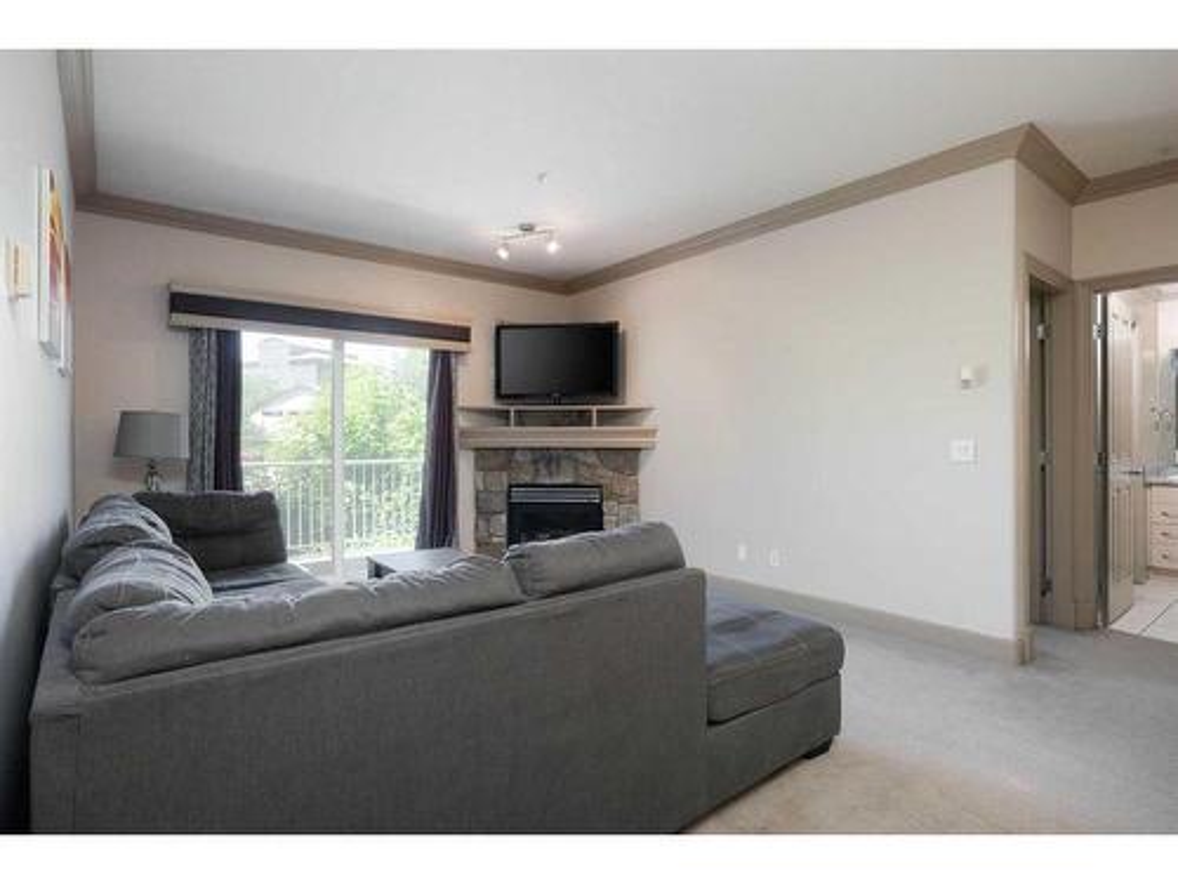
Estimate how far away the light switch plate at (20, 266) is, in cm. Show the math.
Edge pixels: (16, 240), (18, 300)
Actual size ≈ 14.1 cm
Apparent size = √((18 − 16)² + (300 − 240)²) = 60 px
Focal length ≈ 640 px
Distance = focal length × actual size ÷ apparent size = 640 × 14.1 ÷ 60 = 150.4 cm
